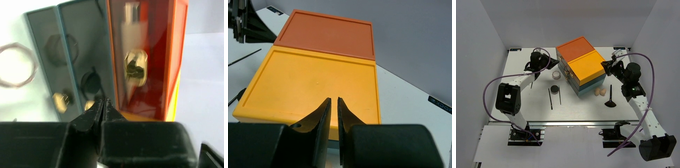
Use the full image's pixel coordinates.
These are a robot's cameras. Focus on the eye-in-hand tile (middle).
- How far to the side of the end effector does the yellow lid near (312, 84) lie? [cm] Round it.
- 5 centimeters left.
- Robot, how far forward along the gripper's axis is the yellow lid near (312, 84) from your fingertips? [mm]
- 79 millimeters.
